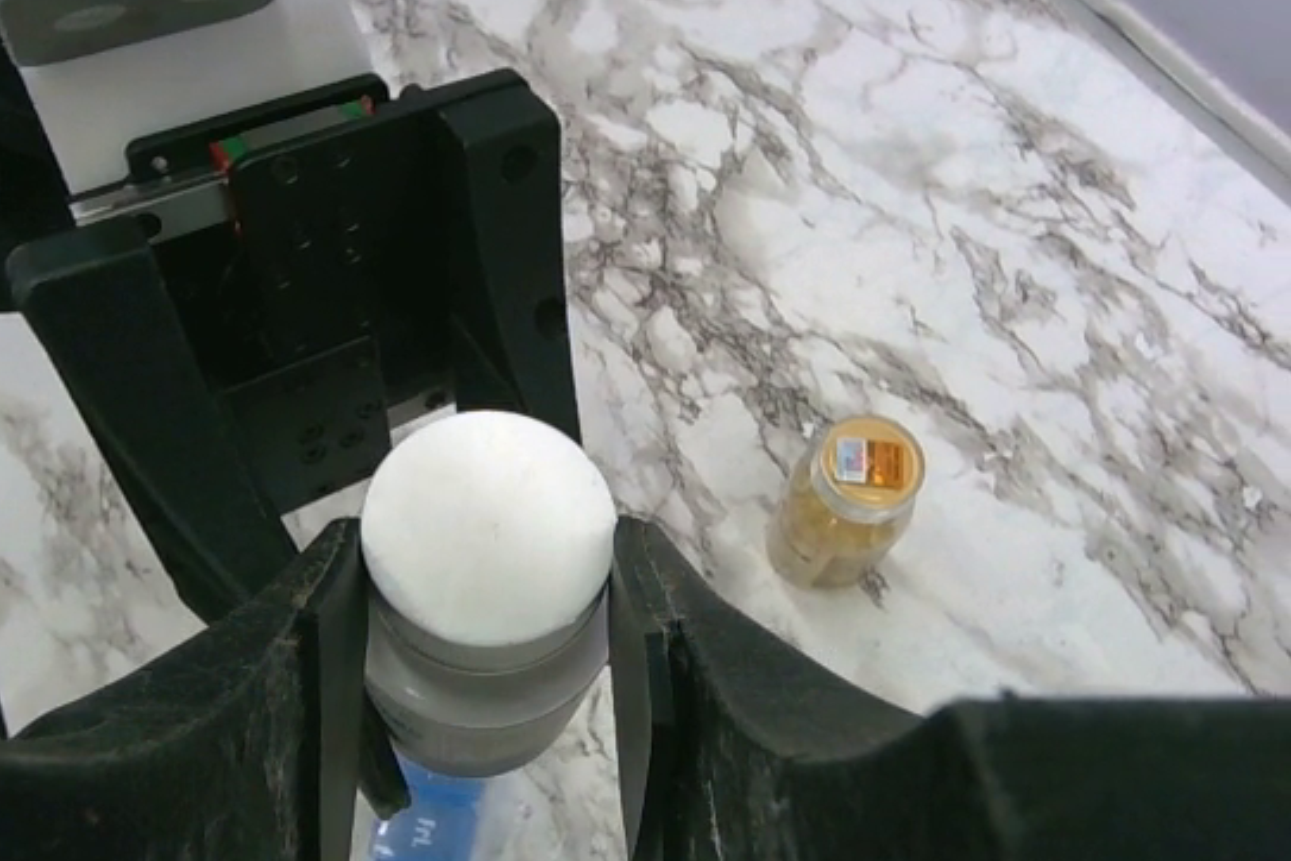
**Width of the small amber bottle greater than 1.1 inches? Write 1 for yes and 0 for no.**
1

**Please work out how wide the white cap is. Answer in inches. Digits only.**
1.5

**Next: the small amber bottle or the white cap, which is closer to the camera?**
white cap

